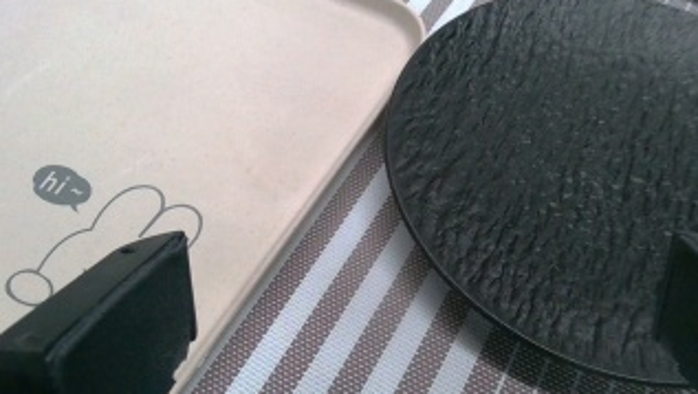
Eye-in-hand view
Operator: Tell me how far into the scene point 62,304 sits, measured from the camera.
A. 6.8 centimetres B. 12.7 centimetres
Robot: A.
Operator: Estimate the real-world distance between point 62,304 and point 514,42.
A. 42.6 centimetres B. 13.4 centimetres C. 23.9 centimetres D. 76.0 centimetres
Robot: C.
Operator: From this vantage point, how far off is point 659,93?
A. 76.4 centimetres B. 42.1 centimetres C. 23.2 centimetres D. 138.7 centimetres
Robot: C.
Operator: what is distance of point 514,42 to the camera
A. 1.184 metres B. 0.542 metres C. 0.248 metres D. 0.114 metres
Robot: C.
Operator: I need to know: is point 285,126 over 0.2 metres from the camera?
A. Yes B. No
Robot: A.
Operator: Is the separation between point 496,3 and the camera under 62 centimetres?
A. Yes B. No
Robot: A.
